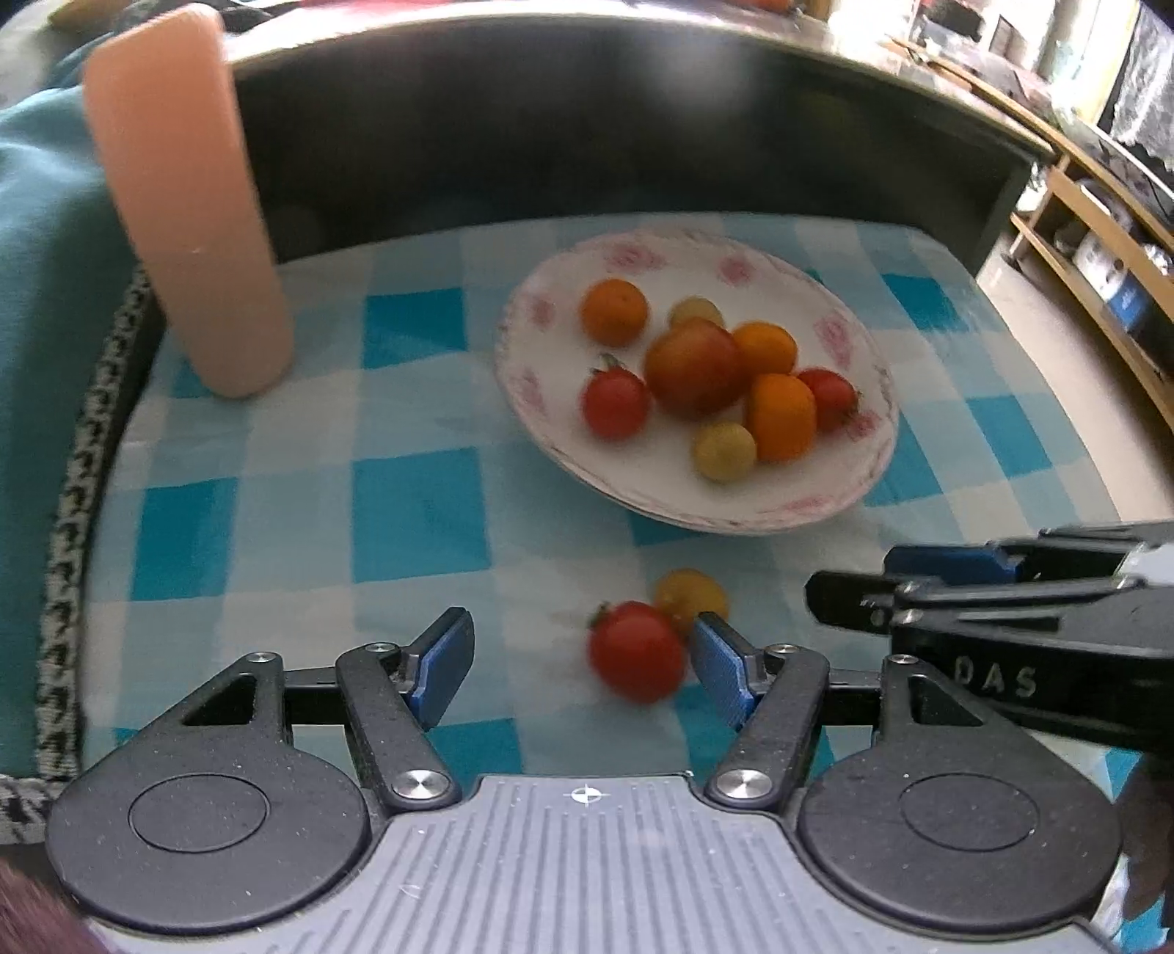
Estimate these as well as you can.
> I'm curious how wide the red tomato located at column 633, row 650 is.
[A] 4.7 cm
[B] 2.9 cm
B
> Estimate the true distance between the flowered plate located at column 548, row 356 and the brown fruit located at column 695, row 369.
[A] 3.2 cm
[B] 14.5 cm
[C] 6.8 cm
C
